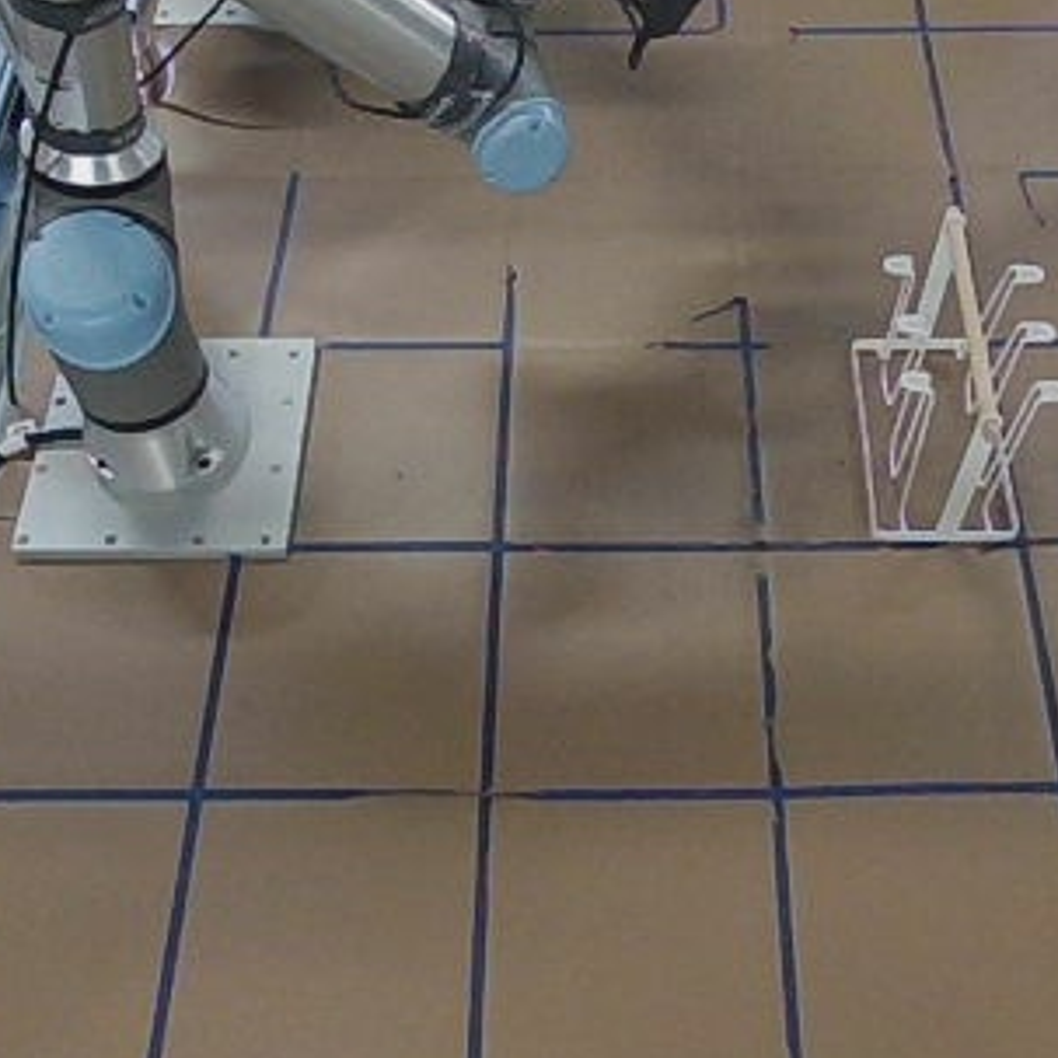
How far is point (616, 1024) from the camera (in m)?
0.971
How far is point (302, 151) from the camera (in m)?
1.435
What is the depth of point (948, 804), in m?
1.055
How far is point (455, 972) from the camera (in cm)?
98.8
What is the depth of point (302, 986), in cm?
98.7
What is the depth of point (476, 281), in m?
1.341
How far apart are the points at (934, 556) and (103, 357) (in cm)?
73.3
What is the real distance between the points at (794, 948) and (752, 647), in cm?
26.0
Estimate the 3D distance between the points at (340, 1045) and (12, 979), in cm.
26.2
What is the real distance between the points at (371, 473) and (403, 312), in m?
0.199
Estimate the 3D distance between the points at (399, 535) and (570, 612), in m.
0.180
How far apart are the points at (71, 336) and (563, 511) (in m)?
0.440
